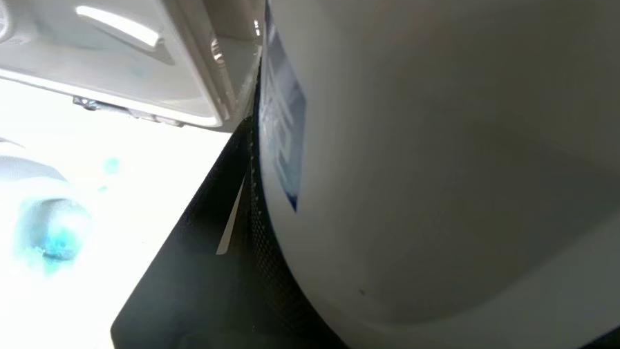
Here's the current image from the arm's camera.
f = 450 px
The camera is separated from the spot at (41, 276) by 55.5 centimeters.
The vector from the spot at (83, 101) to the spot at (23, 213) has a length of 21.7 centimeters.
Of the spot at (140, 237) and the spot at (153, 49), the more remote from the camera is the spot at (140, 237).
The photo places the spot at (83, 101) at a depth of 41.6 centimeters.
